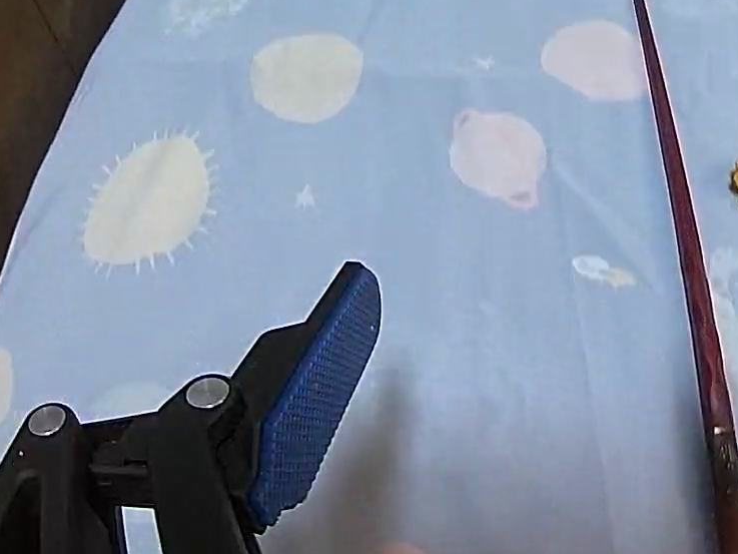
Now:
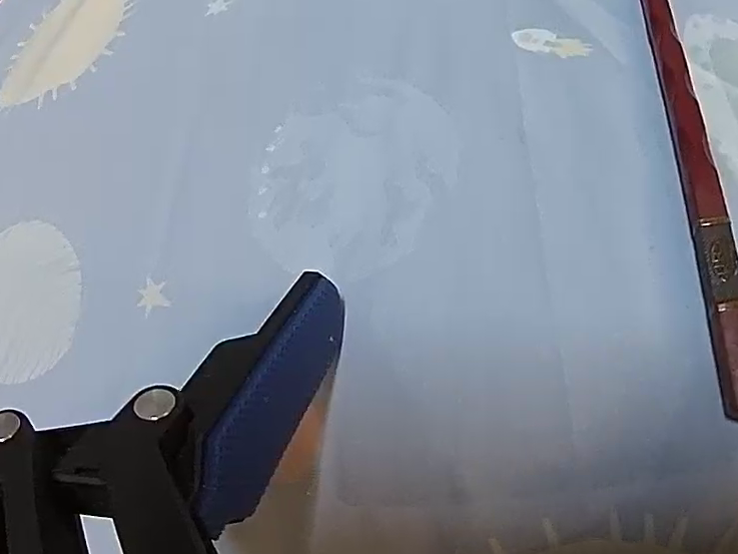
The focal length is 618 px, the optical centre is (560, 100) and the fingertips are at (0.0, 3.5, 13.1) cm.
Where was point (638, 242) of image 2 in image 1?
[667, 442]
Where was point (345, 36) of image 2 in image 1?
[430, 250]
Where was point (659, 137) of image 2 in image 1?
[686, 360]
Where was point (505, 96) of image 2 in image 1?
[568, 319]
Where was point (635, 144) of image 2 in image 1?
[668, 367]
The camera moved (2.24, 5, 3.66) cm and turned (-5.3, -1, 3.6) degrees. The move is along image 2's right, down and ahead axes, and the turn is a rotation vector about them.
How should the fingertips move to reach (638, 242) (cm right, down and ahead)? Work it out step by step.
Same point in image 1: (667, 442)
Lens distortion: too large to triangulate
Depth ≈ 12.2 cm
Right of the camera = (x - centre x) * depth / focal length = (638 - 560) * 12.2 / 618 = 1.5 cm
Down from the camera = (y - centre y) * depth / focal length = (242 - 100) * 12.2 / 618 = 2.8 cm
Offset = (right, down, depth) - fingertips = (1.5, 2.8, 12.2) - (0.0, 3.5, 13.1) = (1.5, -0.7, -0.9) cm
Would closing now pinch that exact spot? yes
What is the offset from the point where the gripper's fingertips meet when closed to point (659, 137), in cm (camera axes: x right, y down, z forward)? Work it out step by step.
Same point in image 1: (686, 360)
Lens distortion: too large to triangulate
Depth ≈ 13.8 cm
Right of the camera = (x - centre x) * depth / focal length = (659 - 560) * 13.8 / 618 = 2.2 cm
Down from the camera = (y - centre y) * depth / focal length = (137 - 100) * 13.8 / 618 = 0.8 cm
Offset = (right, down, depth) - fingertips = (2.2, 0.8, 13.8) - (0.0, 3.5, 13.1) = (2.2, -2.7, 0.7) cm
Would closing now pinch that exact spot? no
